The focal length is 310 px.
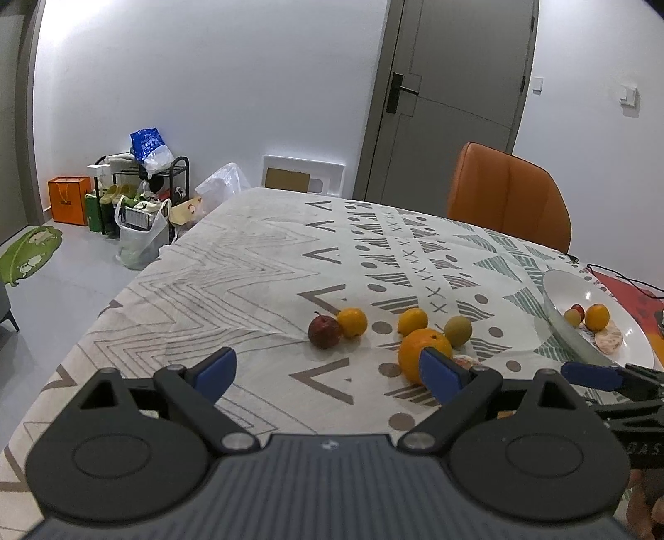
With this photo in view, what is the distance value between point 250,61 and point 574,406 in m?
1.808

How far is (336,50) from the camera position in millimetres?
1296

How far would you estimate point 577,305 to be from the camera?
299mm

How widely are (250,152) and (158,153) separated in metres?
0.542

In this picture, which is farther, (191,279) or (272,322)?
(191,279)

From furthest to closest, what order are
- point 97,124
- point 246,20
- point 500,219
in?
point 97,124
point 246,20
point 500,219

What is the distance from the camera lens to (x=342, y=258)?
343mm

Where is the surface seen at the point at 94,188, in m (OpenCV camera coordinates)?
(-1.593, -0.600, 1.583)

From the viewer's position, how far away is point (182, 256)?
0.982 ft

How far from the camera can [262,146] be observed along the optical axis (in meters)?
1.583

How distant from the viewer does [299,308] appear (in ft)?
0.845

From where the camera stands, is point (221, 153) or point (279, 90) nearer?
point (279, 90)

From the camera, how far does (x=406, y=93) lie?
1402mm

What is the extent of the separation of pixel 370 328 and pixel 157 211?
151.0 cm

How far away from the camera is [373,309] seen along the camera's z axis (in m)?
0.273

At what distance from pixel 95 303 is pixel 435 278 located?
150.9 cm

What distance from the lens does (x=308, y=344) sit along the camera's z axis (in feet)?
0.751

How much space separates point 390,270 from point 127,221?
5.185 feet

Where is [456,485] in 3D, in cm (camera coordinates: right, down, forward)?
(2.4, 3.9, 4.4)

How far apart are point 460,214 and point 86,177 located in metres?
2.245

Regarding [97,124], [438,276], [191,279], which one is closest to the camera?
[191,279]

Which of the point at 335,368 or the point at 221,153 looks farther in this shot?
the point at 221,153

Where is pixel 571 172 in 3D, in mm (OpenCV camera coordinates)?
(1093, -476, 1018)
